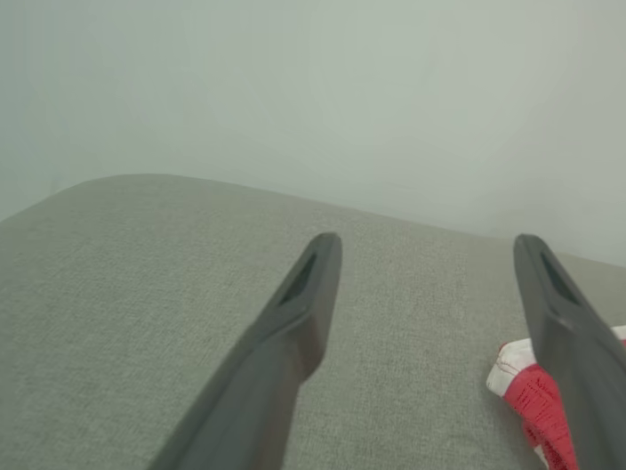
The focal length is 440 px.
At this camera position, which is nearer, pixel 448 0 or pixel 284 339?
pixel 284 339

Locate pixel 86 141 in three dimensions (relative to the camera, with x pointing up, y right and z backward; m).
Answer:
(0.135, -0.319, -0.694)

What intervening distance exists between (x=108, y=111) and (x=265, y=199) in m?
0.341

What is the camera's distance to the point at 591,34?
0.454m

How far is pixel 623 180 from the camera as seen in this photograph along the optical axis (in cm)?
51.3

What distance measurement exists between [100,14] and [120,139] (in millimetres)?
162

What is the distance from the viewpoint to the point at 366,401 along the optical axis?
0.234m

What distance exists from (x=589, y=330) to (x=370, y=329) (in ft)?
0.713

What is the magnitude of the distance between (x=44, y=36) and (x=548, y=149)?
68.6 centimetres

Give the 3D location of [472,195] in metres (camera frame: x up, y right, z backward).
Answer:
(0.057, 0.225, -0.580)

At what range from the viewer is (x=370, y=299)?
306 millimetres

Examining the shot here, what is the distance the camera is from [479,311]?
0.981ft

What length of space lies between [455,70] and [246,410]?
539 millimetres

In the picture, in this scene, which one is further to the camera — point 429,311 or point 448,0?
point 448,0

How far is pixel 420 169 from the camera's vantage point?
58.4 centimetres

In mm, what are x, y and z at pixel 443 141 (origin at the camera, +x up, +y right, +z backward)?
(128, 174, -558)

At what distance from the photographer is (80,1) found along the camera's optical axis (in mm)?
603

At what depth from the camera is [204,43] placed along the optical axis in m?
0.585

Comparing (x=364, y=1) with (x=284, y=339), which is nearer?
(x=284, y=339)

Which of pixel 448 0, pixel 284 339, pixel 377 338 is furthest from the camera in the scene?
pixel 448 0

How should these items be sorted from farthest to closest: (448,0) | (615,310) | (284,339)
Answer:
(448,0)
(615,310)
(284,339)

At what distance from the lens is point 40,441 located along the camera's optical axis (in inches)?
8.64

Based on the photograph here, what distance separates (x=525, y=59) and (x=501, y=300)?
34.0 centimetres
